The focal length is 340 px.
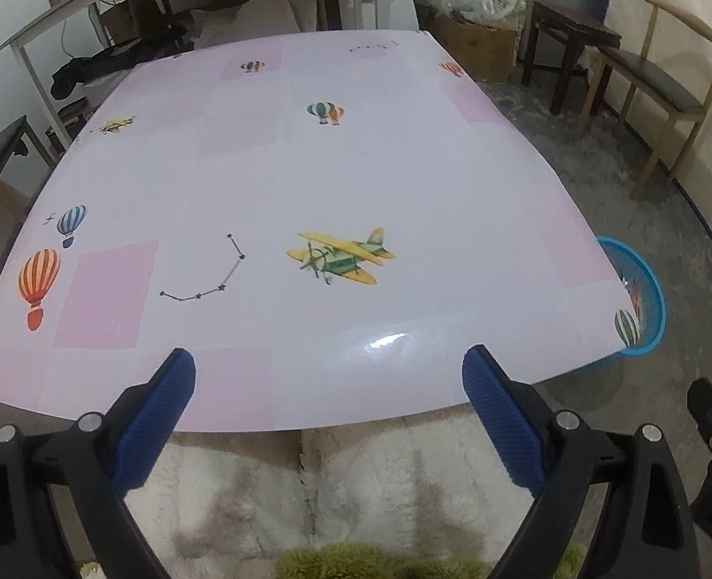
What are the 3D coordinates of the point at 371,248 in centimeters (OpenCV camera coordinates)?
(1.1, -2.7, 22.5)

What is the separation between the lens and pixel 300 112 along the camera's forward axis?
325 mm

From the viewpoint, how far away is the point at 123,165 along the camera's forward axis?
0.989 feet

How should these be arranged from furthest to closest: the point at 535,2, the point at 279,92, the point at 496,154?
the point at 535,2, the point at 279,92, the point at 496,154

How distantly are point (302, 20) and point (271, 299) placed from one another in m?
1.340

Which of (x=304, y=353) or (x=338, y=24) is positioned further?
(x=338, y=24)

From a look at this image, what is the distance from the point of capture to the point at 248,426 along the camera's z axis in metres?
0.169

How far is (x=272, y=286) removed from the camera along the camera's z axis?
214mm

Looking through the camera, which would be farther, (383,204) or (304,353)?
(383,204)

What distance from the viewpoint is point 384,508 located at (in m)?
0.171

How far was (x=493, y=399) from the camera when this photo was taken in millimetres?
92

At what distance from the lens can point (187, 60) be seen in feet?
1.574

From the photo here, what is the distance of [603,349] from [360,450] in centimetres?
16.4

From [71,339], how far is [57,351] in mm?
18

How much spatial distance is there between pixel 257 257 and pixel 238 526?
0.179 meters

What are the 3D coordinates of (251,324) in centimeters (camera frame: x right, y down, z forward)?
(-6.2, 2.2, 20.0)

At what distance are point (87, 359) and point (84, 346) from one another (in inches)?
0.50

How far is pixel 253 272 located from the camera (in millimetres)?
220

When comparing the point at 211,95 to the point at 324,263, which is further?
the point at 211,95

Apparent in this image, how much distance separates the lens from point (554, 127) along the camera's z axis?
3.553 feet

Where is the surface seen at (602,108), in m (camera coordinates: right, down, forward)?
(1.242, -0.834, 1.189)

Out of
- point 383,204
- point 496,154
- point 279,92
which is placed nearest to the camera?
point 383,204

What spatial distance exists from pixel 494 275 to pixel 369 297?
0.269ft
